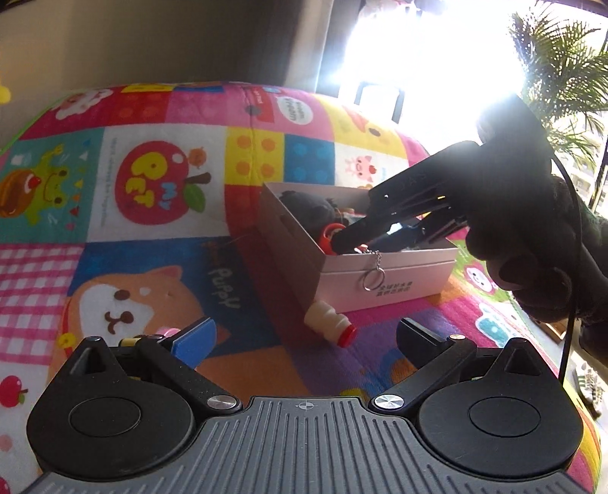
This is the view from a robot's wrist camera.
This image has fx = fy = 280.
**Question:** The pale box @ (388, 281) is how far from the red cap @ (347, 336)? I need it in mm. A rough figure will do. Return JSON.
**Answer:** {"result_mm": 85}

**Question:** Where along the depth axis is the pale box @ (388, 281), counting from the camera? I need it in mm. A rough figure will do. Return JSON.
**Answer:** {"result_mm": 281}

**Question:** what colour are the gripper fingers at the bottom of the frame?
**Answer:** The gripper fingers are black.

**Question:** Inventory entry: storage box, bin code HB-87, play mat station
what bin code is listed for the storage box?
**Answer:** The storage box is listed under bin code HB-87.

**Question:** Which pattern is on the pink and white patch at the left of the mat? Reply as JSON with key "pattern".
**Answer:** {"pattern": "gingham check"}

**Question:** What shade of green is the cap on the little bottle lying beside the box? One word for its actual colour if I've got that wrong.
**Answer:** Red

